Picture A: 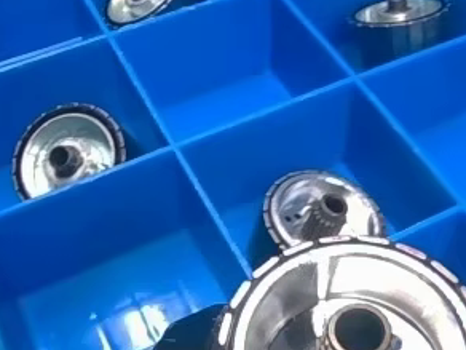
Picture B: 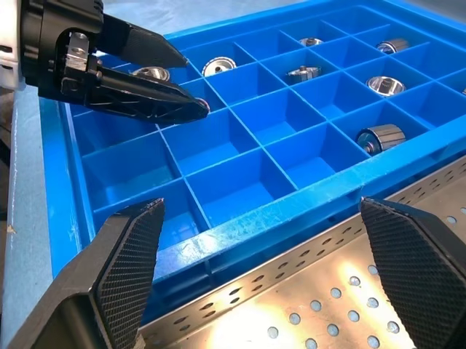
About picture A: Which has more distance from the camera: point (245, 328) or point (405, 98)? Point (405, 98).
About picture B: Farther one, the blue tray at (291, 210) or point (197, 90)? Point (197, 90).
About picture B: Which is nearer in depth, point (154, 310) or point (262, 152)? Point (154, 310).
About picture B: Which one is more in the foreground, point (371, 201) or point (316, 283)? Point (371, 201).
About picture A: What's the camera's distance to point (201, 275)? 190 millimeters.
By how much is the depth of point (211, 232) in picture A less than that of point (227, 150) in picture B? 79 millimeters.
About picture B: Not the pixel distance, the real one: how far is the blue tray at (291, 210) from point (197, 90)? 164 millimeters.
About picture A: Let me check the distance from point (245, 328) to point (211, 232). 90 millimeters.
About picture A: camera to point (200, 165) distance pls 185 millimeters.
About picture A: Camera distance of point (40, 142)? 191 millimeters.
